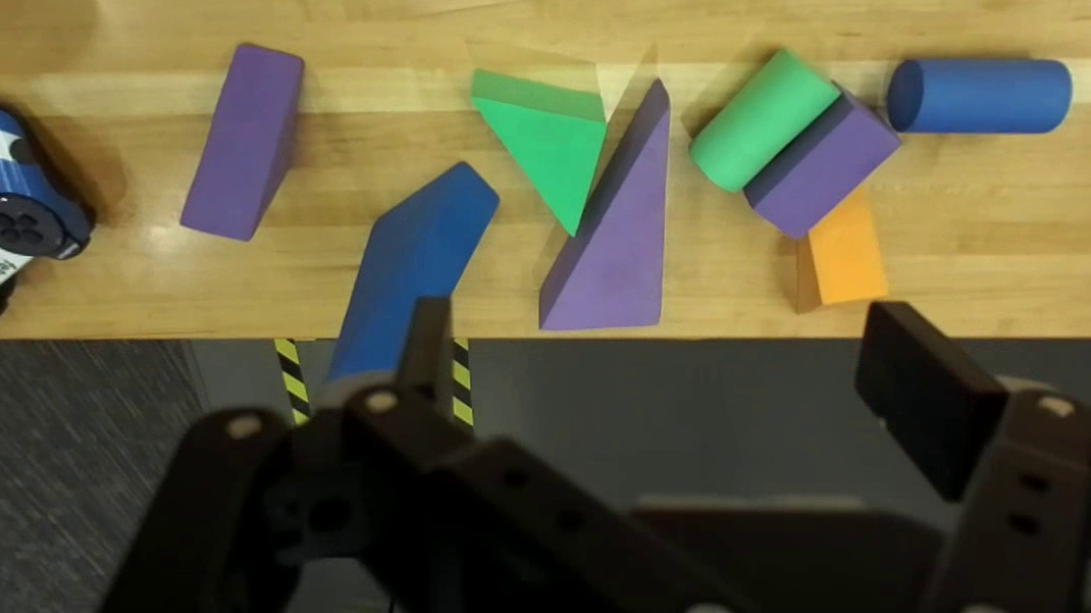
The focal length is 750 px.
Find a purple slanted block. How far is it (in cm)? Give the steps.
Location: (251, 132)
Edges: (221, 234), (279, 52)
Size in pixels = sqrt((279 - 221)^2 + (234 - 52)^2) = 191 px
Real size ≈ 10.3 cm
Distance = focal length * real size / size in pixels = 750 * 10.3 / 191 = 40.4 cm
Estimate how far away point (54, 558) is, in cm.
246.5
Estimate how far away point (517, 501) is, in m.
0.086
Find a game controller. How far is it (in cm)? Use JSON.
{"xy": [6, 218], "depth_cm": 41.7}
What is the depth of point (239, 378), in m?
1.977
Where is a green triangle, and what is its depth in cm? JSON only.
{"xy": [550, 140], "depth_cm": 39.5}
